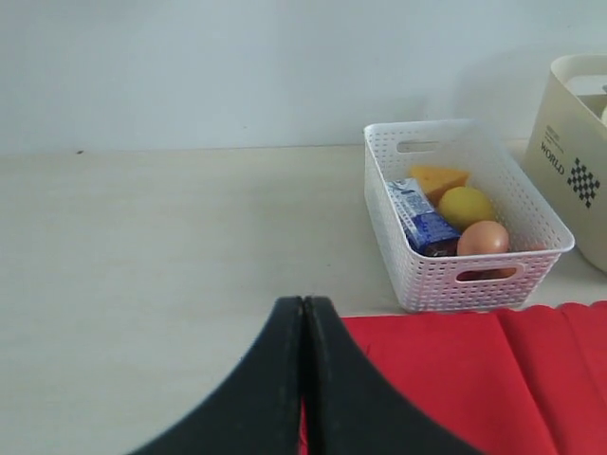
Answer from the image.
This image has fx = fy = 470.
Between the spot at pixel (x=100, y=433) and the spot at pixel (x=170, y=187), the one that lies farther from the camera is the spot at pixel (x=170, y=187).
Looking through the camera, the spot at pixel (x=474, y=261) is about 15.4 inches away.
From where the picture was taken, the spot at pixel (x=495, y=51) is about 23.1 inches away.
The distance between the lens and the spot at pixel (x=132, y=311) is 17.7 inches.
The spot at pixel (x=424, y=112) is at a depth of 25.2 inches.
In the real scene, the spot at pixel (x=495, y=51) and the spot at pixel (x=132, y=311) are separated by 20.4 inches, point to point.
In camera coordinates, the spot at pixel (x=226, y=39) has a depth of 21.9 inches.
